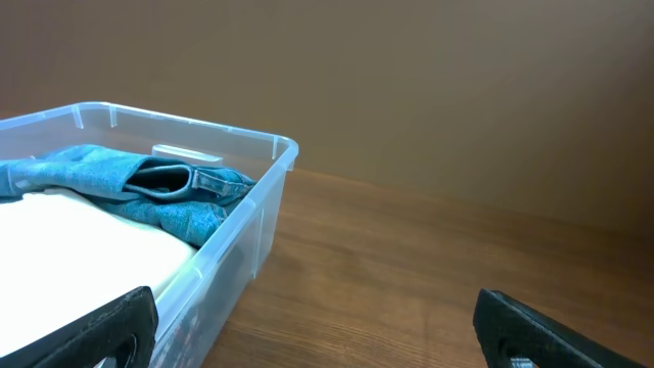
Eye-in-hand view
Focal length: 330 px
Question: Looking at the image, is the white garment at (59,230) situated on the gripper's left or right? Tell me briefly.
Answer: Confirmed: left.

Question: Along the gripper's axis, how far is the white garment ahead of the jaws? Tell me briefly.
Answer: The white garment: 10.4 cm.

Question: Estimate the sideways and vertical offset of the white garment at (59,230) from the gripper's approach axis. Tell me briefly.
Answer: Shift 16.8 cm left and 4.3 cm down.

